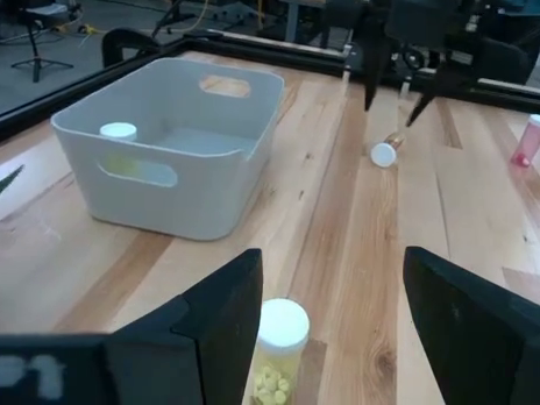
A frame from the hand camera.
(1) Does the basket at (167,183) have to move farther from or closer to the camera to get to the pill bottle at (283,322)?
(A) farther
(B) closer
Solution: (B) closer
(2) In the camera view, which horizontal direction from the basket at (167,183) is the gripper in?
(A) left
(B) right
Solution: (B) right
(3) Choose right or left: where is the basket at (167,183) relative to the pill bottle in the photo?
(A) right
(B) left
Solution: (B) left
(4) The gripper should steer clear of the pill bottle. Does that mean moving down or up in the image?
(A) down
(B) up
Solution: (B) up
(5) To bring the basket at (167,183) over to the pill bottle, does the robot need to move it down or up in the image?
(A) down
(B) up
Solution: (A) down
